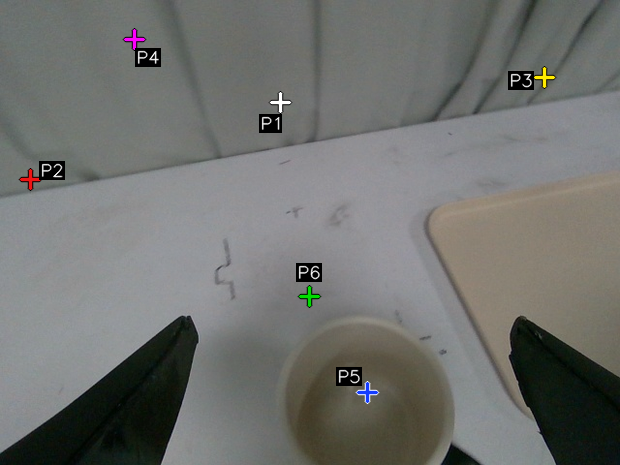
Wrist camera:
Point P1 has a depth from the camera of 0.412 m.
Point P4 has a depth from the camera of 0.325 m.
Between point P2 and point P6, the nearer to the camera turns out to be point P6.
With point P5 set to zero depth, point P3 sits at 0.179 m.
